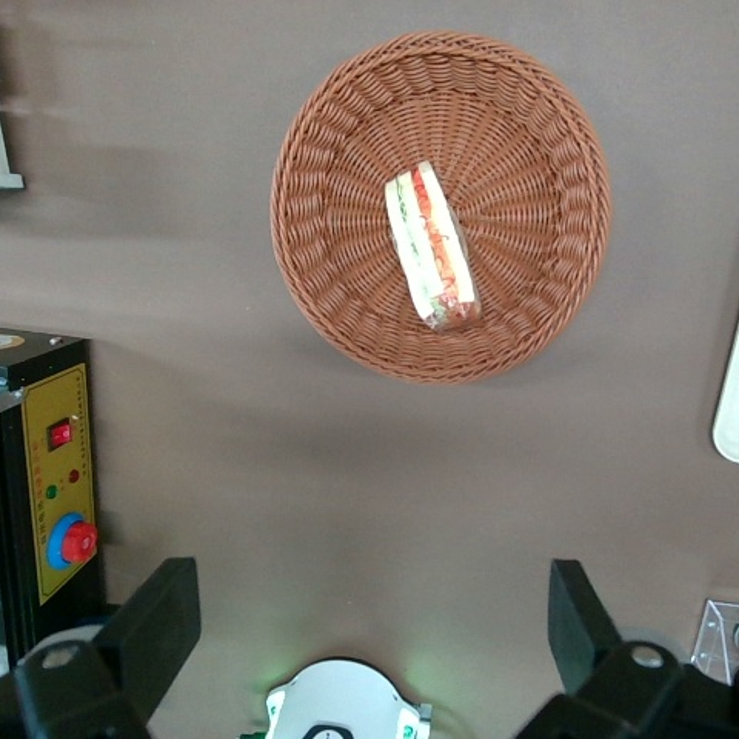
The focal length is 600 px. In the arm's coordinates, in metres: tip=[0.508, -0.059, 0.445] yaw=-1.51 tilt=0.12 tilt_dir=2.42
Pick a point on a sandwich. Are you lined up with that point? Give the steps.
Sandwich: pixel (431, 248)
Going straight down, the gripper lands at: (445, 319)
Offset right in the image ~ -0.007 m
Offset up in the image ~ 0.072 m
Image right, in the arm's axes = (cos(yaw), sin(yaw)) = (cos(-1.51), sin(-1.51)) = (0.061, -0.998)
Image up, in the arm's axes = (-sin(yaw), cos(yaw)) = (0.998, 0.061)
Move = offset right * image right + offset up * image up = -0.007 * (0.061, -0.998) + 0.072 * (0.998, 0.061) = (0.071, 0.011) m
New position = tip + move = (0.508, -0.059) + (0.071, 0.011) = (0.579, -0.048) m
Distance to move = sqrt(0.071**2 + 0.011**2) = 0.072 m
Lined up (within 0.02 m)? 0.072 >= 0.02, so no
